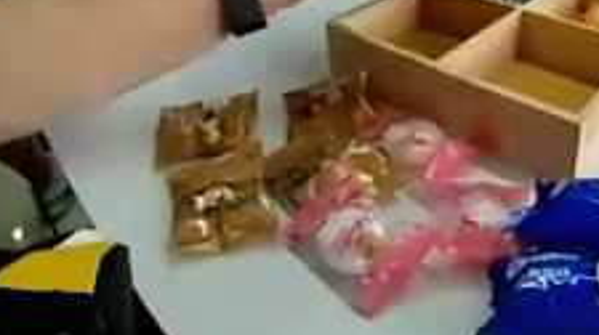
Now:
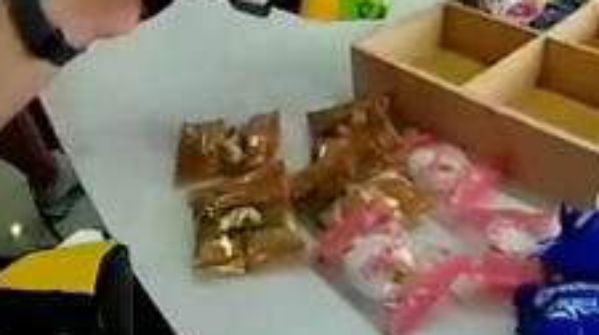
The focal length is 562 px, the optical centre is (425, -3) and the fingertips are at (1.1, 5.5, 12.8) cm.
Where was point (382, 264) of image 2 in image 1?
[353, 238]
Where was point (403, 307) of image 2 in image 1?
[375, 282]
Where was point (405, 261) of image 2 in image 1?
[377, 235]
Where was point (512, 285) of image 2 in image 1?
[486, 258]
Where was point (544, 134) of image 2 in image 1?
[520, 105]
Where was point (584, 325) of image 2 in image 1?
[555, 295]
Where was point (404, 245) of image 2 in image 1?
[376, 218]
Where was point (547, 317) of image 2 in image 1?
[518, 288]
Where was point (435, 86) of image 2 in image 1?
[411, 61]
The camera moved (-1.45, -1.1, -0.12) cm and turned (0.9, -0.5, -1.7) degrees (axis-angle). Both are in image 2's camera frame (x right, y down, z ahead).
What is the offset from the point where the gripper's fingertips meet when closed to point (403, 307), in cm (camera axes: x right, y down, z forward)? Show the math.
Same point in image 1: (375, 282)
Lens distortion: too large to triangulate
Depth ≈ 23.2 cm
Right of the camera ≈ -1.0 cm
Down from the camera ≈ 14.4 cm
Offset = (right, down, depth) − fingertips = (-1.0, 14.4, 23.2) − (1.1, 5.5, 12.8) = (-2.1, 8.9, 10.4) cm
Would closing now pinch that exact spot? no
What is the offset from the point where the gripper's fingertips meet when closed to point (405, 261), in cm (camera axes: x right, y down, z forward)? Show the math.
Same point in image 1: (377, 235)
Lens distortion: too large to triangulate
Depth ≈ 24.4 cm
Right of the camera ≈ -0.9 cm
Down from the camera ≈ 12.5 cm
Offset = (right, down, depth) − fingertips = (-0.9, 12.5, 24.4) − (1.1, 5.5, 12.8) = (-2.0, 7.0, 11.6) cm
Would closing now pinch that exact spot? no
